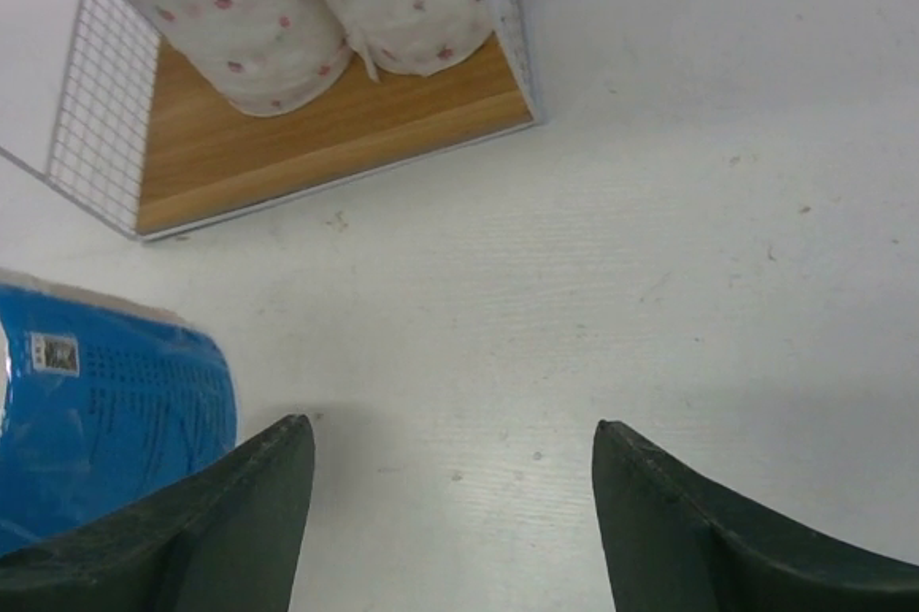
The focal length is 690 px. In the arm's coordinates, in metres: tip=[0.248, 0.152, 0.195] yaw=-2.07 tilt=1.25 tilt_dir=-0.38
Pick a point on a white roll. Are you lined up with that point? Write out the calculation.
White roll: at (411, 11)
Spot straight below the gripper: (600, 524)
Error right in the picture ≈ -0.078 m
Error up in the picture ≈ 0.285 m
Picture right, in the arm's axes = (cos(yaw), sin(yaw)) = (cos(-2.07), sin(-2.07)) = (-0.479, -0.878)
Picture up, in the arm's axes = (-sin(yaw), cos(yaw)) = (0.878, -0.479)
Move = error right · picture right + error up · picture up = -0.078 · (-0.479, -0.878) + 0.285 · (0.878, -0.479) = (0.288, -0.068) m
New position = tip + move = (0.248, 0.152) + (0.288, -0.068) = (0.536, 0.084) m
Distance to move = √(0.288² + (-0.068)²) = 0.296 m
Lined up (within 0.02 m)? 0.296 ≥ 0.02, so no
